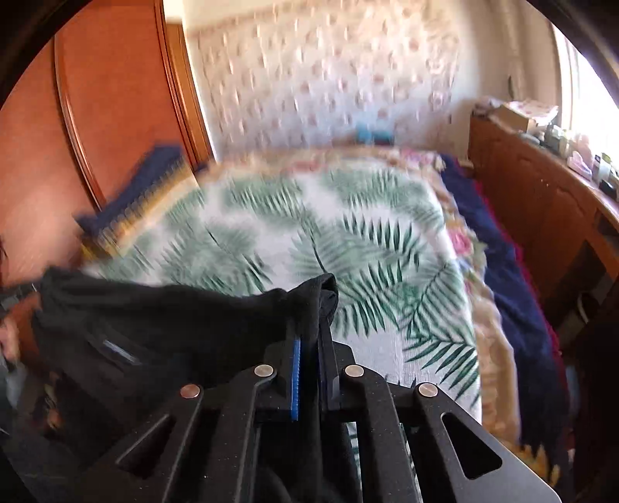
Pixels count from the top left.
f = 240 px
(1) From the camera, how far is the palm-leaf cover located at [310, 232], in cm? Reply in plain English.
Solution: Along the camera's viewing axis, the palm-leaf cover located at [310, 232] is 30.6 centimetres out.
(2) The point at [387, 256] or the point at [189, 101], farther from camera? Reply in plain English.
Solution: Comparing how far the point at [387, 256] and the point at [189, 101] are from the camera, the farther is the point at [189, 101].
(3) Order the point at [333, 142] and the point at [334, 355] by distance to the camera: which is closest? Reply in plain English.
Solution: Looking at the point at [333, 142] and the point at [334, 355], what sits nearer the lens is the point at [334, 355].
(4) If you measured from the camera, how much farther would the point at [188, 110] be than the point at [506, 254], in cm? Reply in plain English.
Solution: The extra depth of the point at [188, 110] over the point at [506, 254] is 108.8 centimetres.
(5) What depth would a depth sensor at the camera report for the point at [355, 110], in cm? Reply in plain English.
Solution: In this image, the depth of the point at [355, 110] is roughly 169.3 centimetres.
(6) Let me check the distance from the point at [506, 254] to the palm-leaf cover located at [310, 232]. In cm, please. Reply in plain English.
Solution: The distance separating the point at [506, 254] and the palm-leaf cover located at [310, 232] is roughly 63.5 centimetres.
